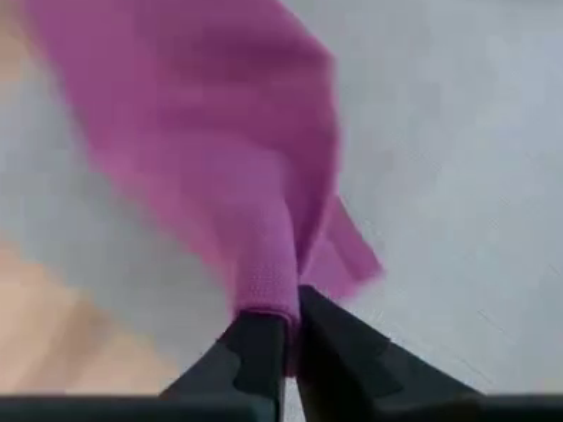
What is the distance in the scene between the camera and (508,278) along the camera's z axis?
12.09 inches

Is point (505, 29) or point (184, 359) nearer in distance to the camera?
point (184, 359)

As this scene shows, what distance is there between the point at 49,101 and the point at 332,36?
6.78 inches

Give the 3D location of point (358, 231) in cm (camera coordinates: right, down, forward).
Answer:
(4.5, 1.3, 28.1)

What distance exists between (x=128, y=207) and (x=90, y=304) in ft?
0.18

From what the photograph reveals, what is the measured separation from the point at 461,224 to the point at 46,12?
0.896ft

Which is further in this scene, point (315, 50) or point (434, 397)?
point (315, 50)

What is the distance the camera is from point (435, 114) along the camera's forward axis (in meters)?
0.31

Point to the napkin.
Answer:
(205,153)

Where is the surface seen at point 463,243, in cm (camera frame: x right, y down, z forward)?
(11.6, 2.1, 30.1)

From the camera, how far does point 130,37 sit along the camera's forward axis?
24.1cm

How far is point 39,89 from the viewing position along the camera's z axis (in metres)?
0.24

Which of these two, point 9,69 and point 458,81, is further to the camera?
point 458,81

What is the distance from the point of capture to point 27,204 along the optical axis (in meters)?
0.23

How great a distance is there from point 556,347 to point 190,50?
296 mm

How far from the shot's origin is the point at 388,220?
0.29 m

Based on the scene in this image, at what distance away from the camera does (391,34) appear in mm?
306

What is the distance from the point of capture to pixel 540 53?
34.1 centimetres
